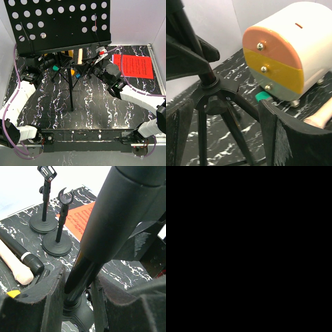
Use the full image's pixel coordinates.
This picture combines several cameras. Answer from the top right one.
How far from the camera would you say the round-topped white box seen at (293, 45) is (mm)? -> That's 335 millimetres.
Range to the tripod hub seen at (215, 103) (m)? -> It's about 0.166 metres away.
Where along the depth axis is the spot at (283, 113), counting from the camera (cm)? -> Close to 10.5 centimetres.
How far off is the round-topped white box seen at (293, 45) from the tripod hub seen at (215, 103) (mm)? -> About 239 millimetres, straight-line.
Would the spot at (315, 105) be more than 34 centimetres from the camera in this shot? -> yes
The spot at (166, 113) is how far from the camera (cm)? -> It's roughly 9.7 centimetres from the lens.
